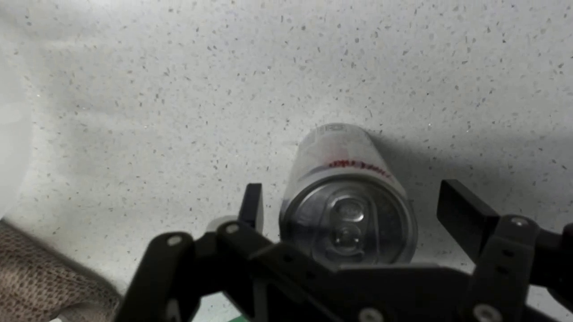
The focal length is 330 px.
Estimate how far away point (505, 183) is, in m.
0.225
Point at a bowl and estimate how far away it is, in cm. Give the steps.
Position in the image: (13, 134)
Opposite edges: (16, 57), (16, 202)
Size in the image = 202 - 57 = 145 px
True size: about 11.3 cm
Distance from the camera = focal length * true size / size in the image = 330 * 11.3 / 145 = 25.7 cm
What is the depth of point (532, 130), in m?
0.214
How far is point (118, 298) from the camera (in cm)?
28.0
